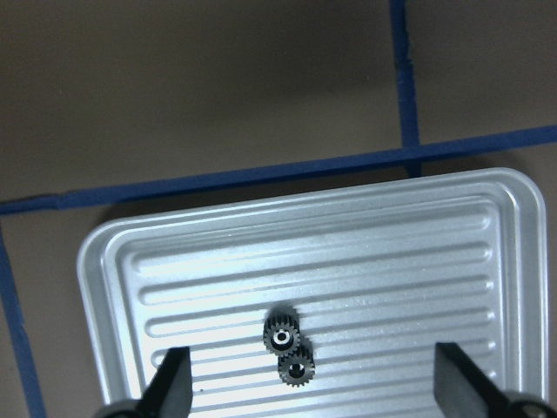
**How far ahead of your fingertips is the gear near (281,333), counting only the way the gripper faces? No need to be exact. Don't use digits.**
Seven centimetres.

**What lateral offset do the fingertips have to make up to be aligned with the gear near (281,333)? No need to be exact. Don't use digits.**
Left by one centimetre.

